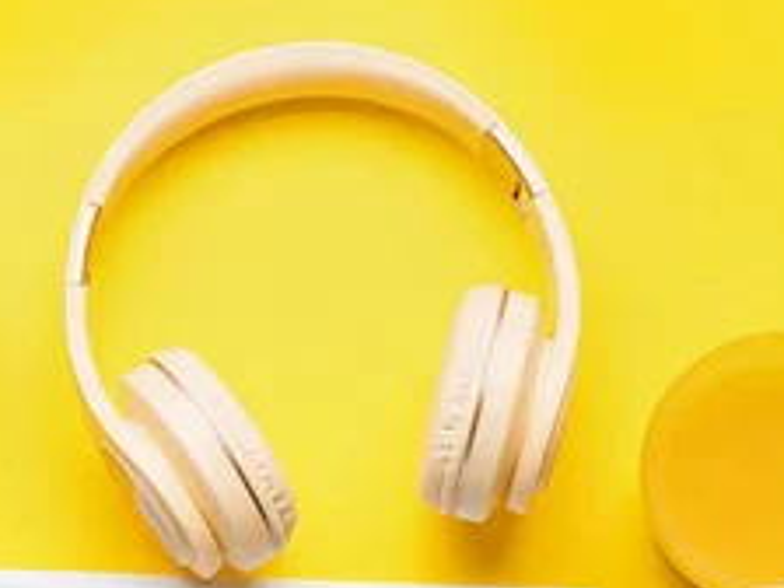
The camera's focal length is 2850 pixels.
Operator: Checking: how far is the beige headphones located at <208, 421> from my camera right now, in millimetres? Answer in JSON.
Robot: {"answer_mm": 936}
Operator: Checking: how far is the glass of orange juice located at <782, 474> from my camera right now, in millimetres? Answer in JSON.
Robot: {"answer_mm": 965}
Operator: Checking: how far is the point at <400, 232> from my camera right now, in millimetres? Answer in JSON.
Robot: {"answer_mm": 1000}
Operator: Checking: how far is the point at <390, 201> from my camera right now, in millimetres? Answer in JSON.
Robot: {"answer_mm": 1000}
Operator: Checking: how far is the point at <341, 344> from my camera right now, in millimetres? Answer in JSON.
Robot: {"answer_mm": 1000}
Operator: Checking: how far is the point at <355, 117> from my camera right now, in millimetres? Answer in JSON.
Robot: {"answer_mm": 999}
